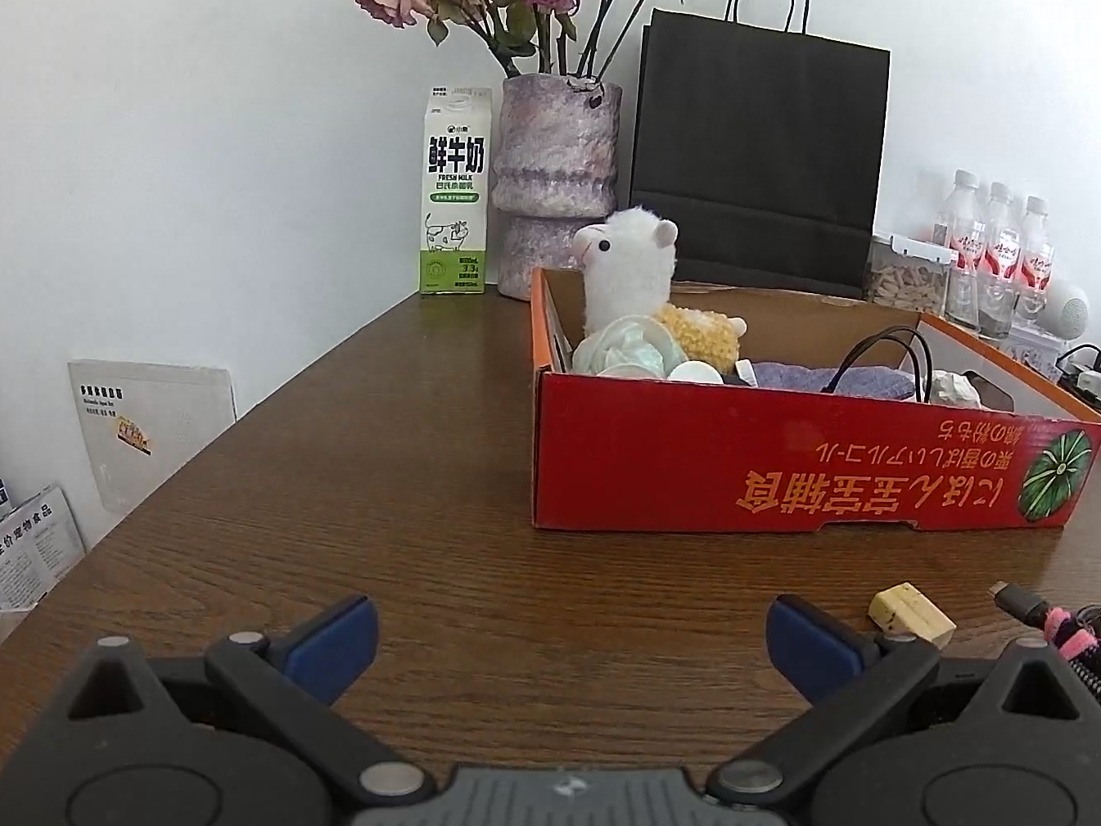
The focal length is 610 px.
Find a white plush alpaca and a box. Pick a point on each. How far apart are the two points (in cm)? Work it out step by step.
White plush alpaca: pixel (625, 255), depth ~ 35.4 cm
Box: pixel (457, 125), depth ~ 56.7 cm
Offset in the image plane ~ 26.8 cm
Depth offset = 56.7 - 35.4 = 21.3 cm
Total distance = sqrt(offset in the image plane**2 + depth offset**2) = sqrt(26.8**2 + 21.3**2) = 34.2 cm
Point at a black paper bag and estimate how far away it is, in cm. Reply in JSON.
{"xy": [757, 147], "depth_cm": 53.8}
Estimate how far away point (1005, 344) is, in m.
0.559
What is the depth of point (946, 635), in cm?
19.3
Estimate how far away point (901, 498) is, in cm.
25.9
